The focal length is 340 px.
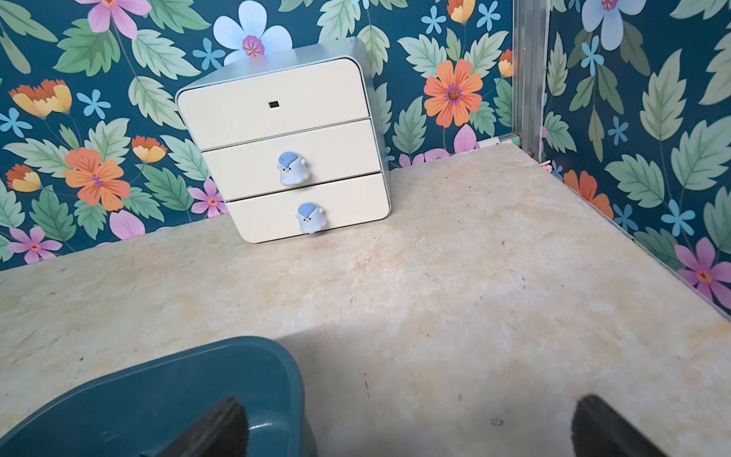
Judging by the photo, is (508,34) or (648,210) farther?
(508,34)

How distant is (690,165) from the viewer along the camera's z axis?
263 mm

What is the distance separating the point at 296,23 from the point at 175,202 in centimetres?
28.1

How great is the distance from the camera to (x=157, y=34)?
1.311 feet

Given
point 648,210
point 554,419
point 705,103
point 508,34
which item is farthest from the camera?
point 508,34

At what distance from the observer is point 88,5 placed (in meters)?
0.382

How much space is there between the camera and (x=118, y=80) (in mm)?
419

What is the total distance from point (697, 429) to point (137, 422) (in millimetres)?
312

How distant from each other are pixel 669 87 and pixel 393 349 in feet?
0.998

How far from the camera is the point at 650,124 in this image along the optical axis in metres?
0.292

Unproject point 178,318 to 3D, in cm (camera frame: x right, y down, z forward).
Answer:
(-17.4, 7.8, 33.8)

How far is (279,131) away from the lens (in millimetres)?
324

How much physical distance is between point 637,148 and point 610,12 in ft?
0.410

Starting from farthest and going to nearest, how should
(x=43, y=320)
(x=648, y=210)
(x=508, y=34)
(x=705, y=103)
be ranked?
(x=508, y=34) → (x=43, y=320) → (x=648, y=210) → (x=705, y=103)

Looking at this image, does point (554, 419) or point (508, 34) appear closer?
point (554, 419)

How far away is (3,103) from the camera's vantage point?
42.0 centimetres

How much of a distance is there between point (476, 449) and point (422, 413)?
0.119ft

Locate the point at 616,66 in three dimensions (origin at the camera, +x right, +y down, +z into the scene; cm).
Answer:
(24.8, -15.0, 31.6)

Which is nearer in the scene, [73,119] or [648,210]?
[648,210]

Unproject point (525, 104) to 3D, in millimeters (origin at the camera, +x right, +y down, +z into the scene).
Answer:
(228, -164, 464)

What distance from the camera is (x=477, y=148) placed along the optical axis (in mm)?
502

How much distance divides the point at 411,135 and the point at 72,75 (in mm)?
408

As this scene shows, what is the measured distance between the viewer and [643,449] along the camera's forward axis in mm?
69
